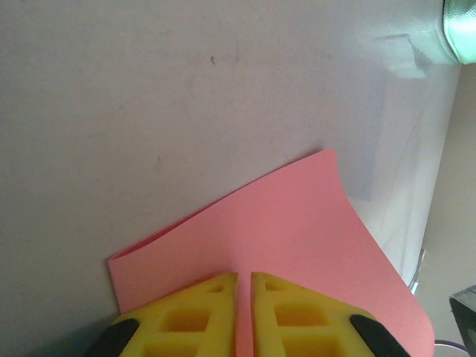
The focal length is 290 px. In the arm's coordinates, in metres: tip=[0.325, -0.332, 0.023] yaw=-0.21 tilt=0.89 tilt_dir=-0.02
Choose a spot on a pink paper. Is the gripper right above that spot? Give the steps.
Pink paper: at (291, 226)
Spot straight below the gripper: (230, 280)
Gap right in the image ≈ 0.035 m
Gap up in the image ≈ 0.007 m
Image right, in the arm's axes = (cos(yaw), sin(yaw)) = (cos(-0.21), sin(-0.21)) = (0.978, -0.208)
Image up, in the arm's axes = (-sin(yaw), cos(yaw)) = (0.208, 0.978)
Move = gap right · image right + gap up · image up = 0.035 · (0.978, -0.208) + 0.007 · (0.208, 0.978) = (0.036, 0.000) m
Goal = tip + move = (0.325, -0.332) + (0.036, 0.000) = (0.361, -0.332) m
Distance to move = √(0.036² + 0.000²) = 0.036 m
Lined up (within 0.02 m)? 0.036 ≥ 0.02, so no
